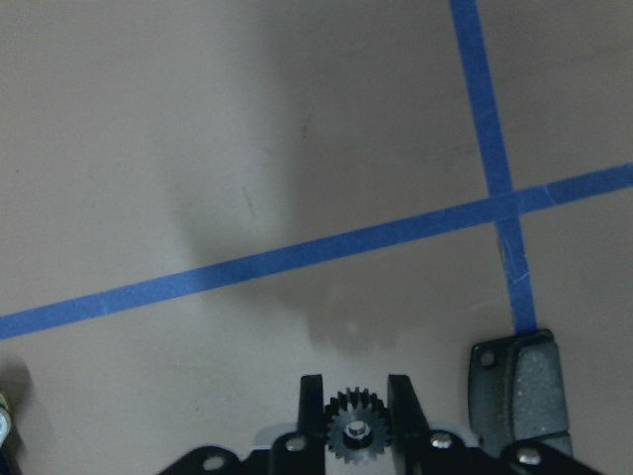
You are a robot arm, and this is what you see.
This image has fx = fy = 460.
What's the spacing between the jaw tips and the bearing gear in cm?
1.1 cm
